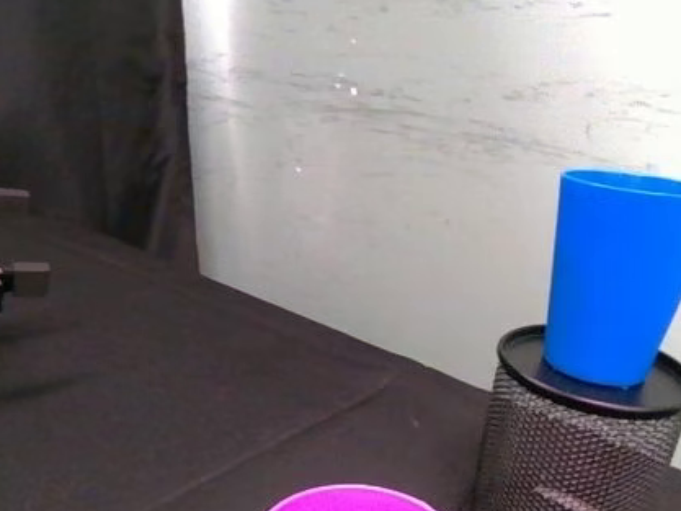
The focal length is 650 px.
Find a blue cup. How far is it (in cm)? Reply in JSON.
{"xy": [634, 234], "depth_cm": 23.9}
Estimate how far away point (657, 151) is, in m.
0.622
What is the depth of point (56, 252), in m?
0.713
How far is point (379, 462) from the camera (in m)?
0.375
